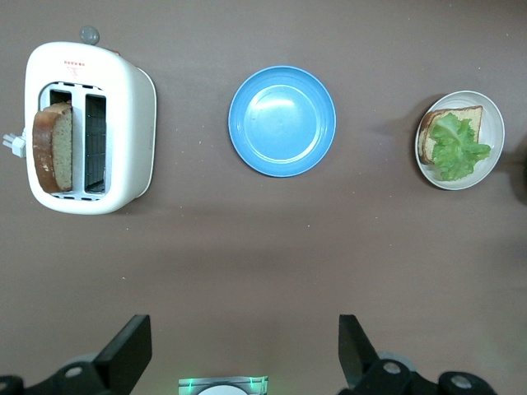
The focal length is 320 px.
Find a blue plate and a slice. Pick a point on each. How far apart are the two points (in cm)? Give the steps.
Blue plate: pixel (282, 118), depth ≈ 59.7 cm
Slice: pixel (52, 125), depth ≈ 36.0 cm
Gap in the image plane ≈ 28.2 cm
Depth gap = 59.7 - 36.0 = 23.7 cm
Straight-line distance = √(gap in the image plane² + depth gap²) = √(28.2² + 23.7²) = 36.8 cm
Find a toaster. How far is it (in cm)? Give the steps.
Location: (110, 94)
Edges: (90, 45), (90, 214)
Size in pixels = 214 - 45 = 169 px
True size ≈ 21.7 cm
Depth = focal length · true size / size in pixels = 320 · 21.7 / 169 = 41.1 cm
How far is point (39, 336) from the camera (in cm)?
62.5
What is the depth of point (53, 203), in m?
0.419
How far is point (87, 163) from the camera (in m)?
0.433
